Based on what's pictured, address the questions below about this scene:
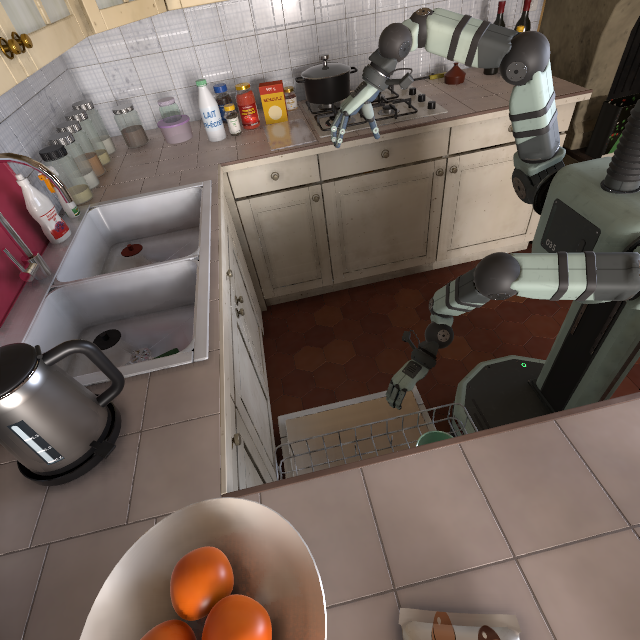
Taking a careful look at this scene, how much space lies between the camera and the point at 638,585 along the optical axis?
0.496 metres

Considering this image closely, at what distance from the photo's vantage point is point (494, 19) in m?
2.031

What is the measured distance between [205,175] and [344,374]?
3.549 ft

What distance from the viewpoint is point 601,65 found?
184.1 centimetres

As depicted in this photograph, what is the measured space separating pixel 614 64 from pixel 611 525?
2.225 m

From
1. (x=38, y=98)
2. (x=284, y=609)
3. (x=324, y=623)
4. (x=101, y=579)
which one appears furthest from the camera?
(x=38, y=98)

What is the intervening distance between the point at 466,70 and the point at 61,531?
260.1 cm

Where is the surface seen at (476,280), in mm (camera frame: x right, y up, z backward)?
(304, 77, -754)

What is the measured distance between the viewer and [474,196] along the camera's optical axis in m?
2.037

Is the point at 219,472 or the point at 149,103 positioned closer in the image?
the point at 219,472

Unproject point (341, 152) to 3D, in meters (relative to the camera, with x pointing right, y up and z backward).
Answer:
(0.096, 0.752, -1.743)

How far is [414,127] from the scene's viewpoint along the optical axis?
167.9cm

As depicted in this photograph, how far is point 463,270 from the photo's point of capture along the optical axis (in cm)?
233.7

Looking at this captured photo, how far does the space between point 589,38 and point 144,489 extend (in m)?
2.519

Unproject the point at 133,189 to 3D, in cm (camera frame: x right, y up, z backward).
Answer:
(-74.6, 52.2, -155.3)

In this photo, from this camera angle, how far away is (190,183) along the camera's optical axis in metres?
1.528

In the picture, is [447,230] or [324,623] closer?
[324,623]

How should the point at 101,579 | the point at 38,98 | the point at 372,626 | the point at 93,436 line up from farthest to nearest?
the point at 38,98 > the point at 93,436 > the point at 101,579 > the point at 372,626

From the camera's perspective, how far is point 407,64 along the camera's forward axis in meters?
2.097

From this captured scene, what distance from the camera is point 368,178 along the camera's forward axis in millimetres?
1852

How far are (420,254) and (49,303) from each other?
1796 mm

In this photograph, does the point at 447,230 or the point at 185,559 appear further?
the point at 447,230

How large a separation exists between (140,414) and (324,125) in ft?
5.020
